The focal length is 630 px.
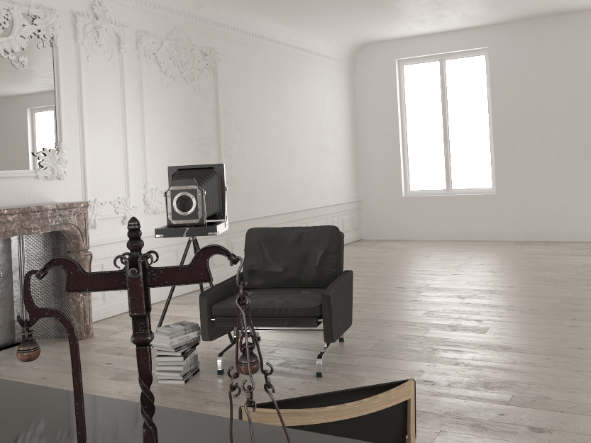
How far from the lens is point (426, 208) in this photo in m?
11.7

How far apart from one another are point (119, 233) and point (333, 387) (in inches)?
137

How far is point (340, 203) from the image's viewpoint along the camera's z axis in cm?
1146

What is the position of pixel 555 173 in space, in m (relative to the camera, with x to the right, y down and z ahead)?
(4.41, -0.82, 10.52)

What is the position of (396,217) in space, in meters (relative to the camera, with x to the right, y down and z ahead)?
(1.94, -0.08, 12.00)

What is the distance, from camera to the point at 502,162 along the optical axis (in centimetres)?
1092

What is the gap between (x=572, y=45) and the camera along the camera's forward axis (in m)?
10.2

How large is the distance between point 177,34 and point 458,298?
14.8 feet

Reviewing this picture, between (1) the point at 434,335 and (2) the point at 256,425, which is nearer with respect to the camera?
(2) the point at 256,425

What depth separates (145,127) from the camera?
7.05 meters

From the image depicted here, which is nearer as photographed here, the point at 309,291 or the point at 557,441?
the point at 557,441

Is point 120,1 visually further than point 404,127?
No

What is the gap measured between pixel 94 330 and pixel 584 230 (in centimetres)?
802

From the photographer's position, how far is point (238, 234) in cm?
871

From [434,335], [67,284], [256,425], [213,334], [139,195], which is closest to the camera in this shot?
[67,284]

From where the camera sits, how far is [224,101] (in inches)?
331

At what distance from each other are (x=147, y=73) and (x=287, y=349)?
373 cm

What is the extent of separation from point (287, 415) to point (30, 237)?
4.69 meters

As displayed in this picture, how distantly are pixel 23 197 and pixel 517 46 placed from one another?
8.44 m

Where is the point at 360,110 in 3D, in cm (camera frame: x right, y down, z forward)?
(128, -217, 1214)

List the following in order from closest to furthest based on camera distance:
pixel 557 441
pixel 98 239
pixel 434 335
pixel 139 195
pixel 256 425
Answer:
pixel 256 425
pixel 557 441
pixel 434 335
pixel 98 239
pixel 139 195

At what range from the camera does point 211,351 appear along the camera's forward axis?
5201 millimetres

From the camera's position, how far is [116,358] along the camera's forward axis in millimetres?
5179
